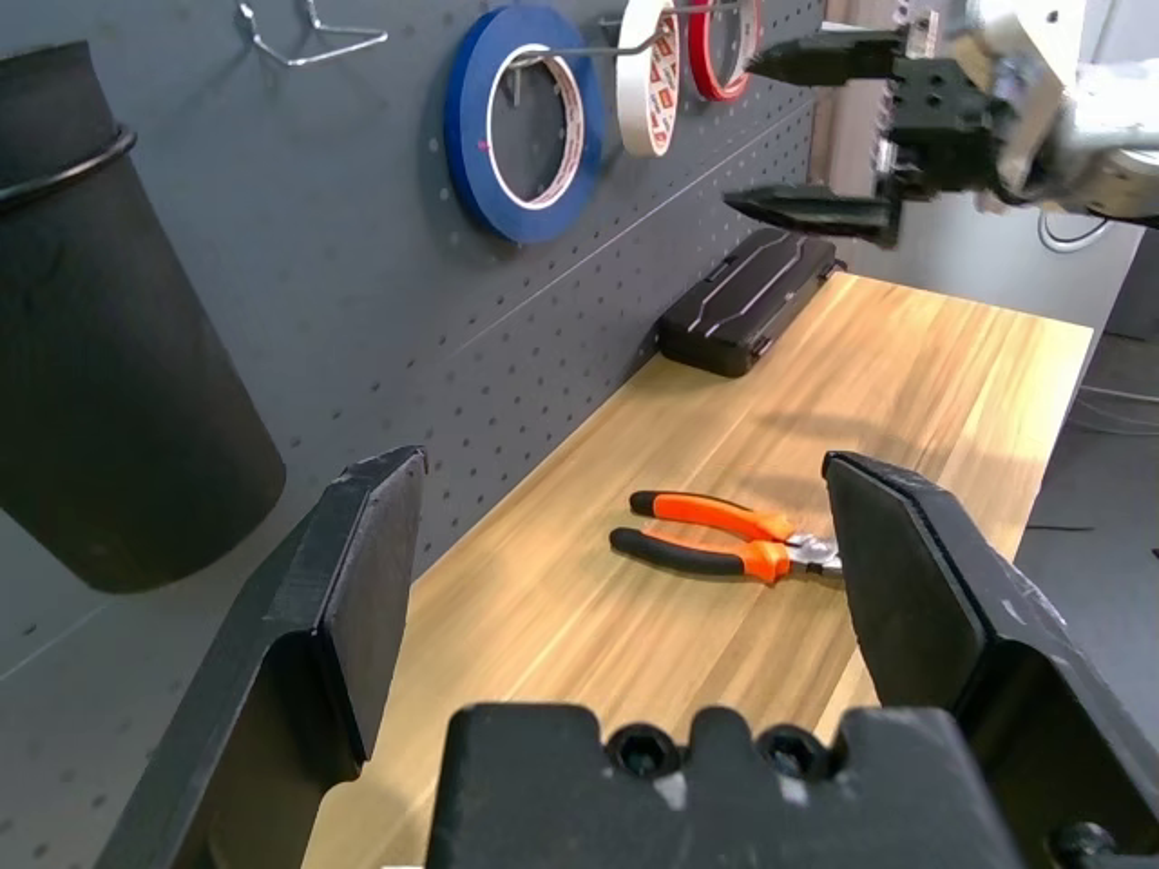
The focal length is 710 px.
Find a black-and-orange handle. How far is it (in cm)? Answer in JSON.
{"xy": [710, 511], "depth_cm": 43.3}
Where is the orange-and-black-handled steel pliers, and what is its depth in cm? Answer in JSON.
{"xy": [774, 551], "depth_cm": 39.9}
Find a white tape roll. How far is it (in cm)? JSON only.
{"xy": [641, 122], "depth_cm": 41.0}
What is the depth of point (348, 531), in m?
0.09
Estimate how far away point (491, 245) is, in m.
0.40
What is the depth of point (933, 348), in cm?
57.0
